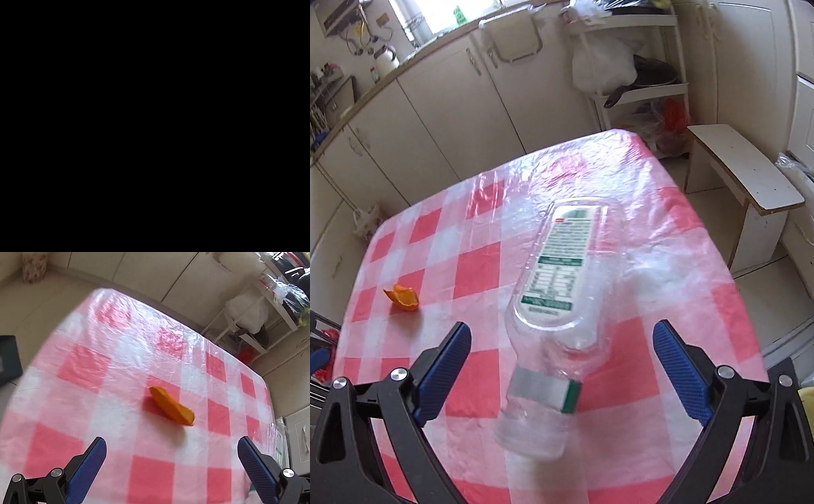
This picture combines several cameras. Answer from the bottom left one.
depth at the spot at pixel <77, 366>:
18.2 cm
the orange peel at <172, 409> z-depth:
19.6 cm
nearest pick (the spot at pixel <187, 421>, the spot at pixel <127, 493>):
the spot at pixel <127, 493>
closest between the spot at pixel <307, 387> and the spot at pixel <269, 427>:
the spot at pixel <269, 427>
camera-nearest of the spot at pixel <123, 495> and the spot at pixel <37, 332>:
the spot at pixel <123, 495>
